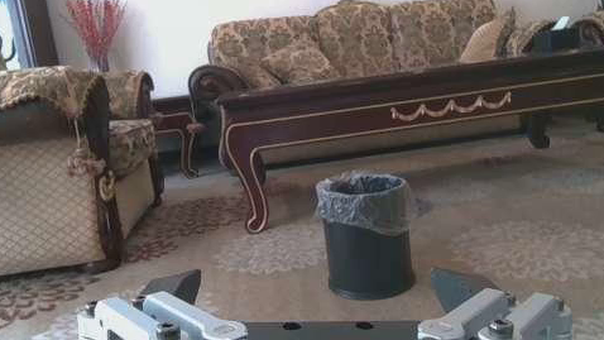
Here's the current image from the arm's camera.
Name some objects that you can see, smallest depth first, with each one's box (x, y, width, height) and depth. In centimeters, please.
- black trash can: [317, 173, 97, 127]; 115.3 cm
- patterned cushion: [109, 119, 46, 59]; 183.5 cm
- black tissue box: [532, 28, 48, 25]; 197.7 cm
- wooden side table: [153, 96, 52, 82]; 295.5 cm
- patterned cushion: [504, 20, 52, 37]; 298.5 cm
- patterned cushion: [459, 9, 55, 54]; 314.7 cm
- patterned cushion: [262, 40, 78, 45]; 324.5 cm
- patterned cushion: [208, 16, 109, 72]; 341.8 cm

